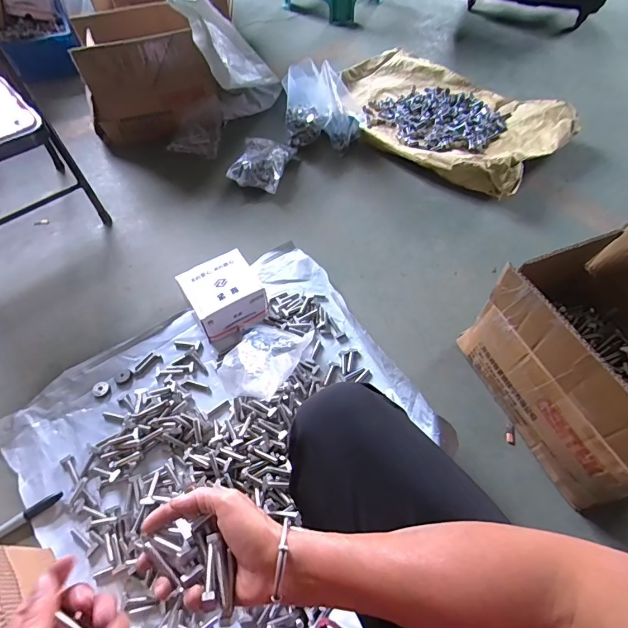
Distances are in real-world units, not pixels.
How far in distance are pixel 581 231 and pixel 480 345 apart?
510 millimetres

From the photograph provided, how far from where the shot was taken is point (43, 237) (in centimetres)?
100.9

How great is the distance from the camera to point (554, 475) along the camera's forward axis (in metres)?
0.668

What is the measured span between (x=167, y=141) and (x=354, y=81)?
0.693 metres

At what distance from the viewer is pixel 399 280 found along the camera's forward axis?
937mm

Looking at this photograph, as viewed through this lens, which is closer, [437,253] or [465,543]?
[465,543]

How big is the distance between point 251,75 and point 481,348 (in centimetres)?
102.7

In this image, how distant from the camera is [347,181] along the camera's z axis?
3.715 ft

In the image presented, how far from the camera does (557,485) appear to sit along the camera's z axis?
0.673 m

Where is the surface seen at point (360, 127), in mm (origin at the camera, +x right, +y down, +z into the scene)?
(142, -569, 1205)

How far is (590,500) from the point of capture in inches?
24.31

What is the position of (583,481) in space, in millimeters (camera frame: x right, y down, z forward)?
(417, 259, 610)

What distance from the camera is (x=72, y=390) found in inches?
30.30

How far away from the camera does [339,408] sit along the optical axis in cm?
41.4

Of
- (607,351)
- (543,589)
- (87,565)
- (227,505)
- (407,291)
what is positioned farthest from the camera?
(407,291)

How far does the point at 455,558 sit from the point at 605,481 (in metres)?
0.420

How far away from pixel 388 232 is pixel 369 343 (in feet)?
1.191

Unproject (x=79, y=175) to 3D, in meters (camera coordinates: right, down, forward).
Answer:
(-0.586, -0.347, 0.987)

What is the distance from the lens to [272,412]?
2.334ft

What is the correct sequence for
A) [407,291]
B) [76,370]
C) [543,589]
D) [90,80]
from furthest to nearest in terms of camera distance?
[90,80] → [407,291] → [76,370] → [543,589]

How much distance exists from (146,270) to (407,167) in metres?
0.772

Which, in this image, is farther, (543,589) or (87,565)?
(87,565)

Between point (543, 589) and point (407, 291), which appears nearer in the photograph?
point (543, 589)
